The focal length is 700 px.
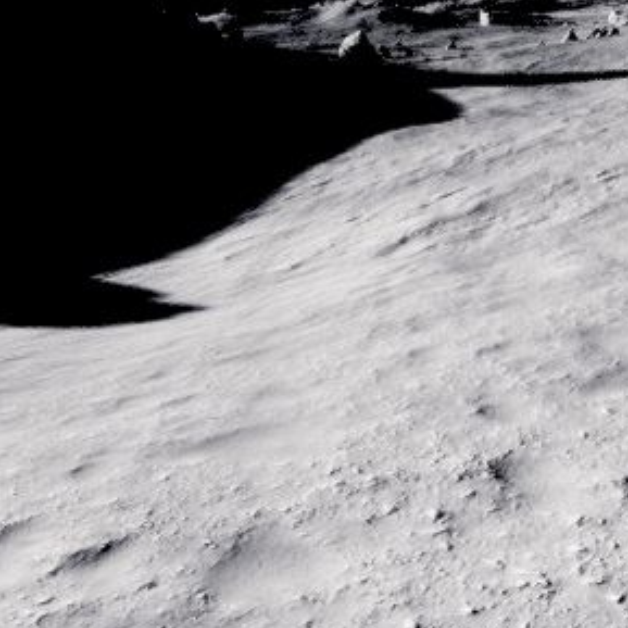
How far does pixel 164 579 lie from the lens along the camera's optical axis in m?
4.51

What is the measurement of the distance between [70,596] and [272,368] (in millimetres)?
6094

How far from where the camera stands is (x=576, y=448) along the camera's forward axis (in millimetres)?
5666

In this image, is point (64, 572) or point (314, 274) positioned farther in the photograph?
point (314, 274)

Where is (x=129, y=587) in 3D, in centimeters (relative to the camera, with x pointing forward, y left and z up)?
(444, 126, -186)

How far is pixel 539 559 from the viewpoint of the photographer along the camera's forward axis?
416 centimetres

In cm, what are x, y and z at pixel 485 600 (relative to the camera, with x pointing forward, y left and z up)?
(382, -99, -166)

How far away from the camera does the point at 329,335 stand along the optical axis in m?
11.8

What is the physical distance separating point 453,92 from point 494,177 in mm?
38137

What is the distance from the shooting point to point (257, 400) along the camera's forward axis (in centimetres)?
863

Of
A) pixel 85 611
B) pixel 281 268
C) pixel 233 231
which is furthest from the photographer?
pixel 233 231

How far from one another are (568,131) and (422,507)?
31.7 metres

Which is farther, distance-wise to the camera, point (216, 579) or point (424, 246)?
point (424, 246)

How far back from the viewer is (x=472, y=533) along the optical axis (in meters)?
4.59

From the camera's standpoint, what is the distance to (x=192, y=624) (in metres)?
3.96

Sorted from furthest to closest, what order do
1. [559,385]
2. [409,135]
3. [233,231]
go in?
[409,135]
[233,231]
[559,385]

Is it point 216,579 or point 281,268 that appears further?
point 281,268

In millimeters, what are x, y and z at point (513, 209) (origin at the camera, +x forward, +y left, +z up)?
(21057, -5731, 2840)

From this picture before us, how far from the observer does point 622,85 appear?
167ft

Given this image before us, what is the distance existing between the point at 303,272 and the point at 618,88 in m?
38.9

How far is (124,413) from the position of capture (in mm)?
8850

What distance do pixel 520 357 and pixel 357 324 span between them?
4.06 metres

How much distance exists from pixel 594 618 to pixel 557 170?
23231mm
